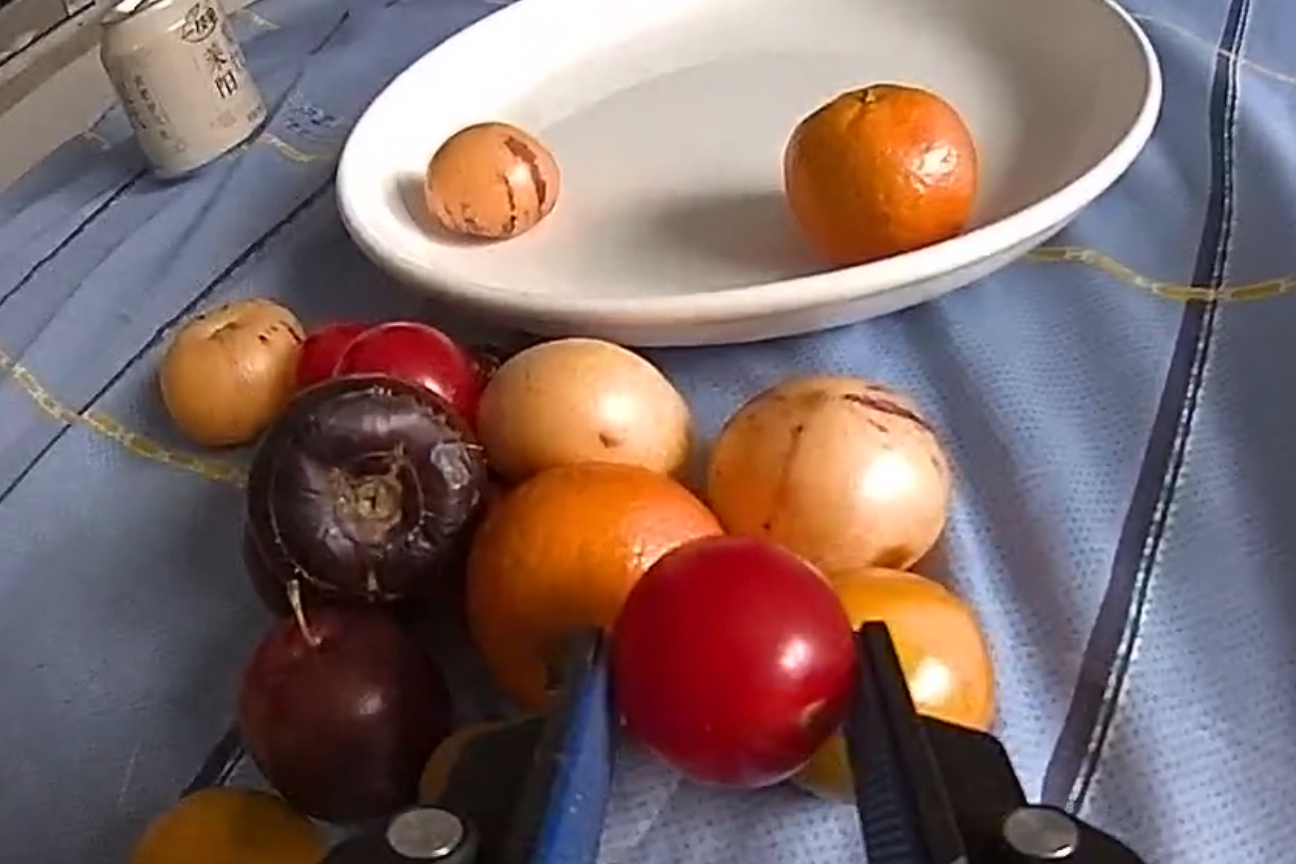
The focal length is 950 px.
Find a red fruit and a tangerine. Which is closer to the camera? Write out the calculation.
Red fruit: at (736, 680), depth: about 10.6 cm
Tangerine: at (878, 172), depth: about 21.3 cm
Comparison: 10.6 < 21.3
Answer: red fruit
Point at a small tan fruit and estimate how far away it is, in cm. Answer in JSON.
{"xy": [491, 180], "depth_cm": 26.3}
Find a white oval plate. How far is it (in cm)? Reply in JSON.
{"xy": [1084, 53], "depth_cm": 27.9}
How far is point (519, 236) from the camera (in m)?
0.28
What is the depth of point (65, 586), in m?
0.22
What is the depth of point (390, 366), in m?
0.18
